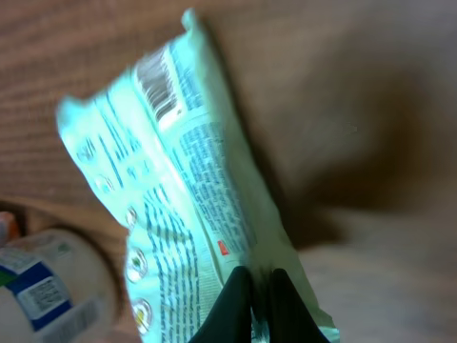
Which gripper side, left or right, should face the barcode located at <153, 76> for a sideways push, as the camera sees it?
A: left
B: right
A
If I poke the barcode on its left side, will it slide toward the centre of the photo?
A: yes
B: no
A
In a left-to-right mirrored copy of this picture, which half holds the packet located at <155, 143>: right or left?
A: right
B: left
A
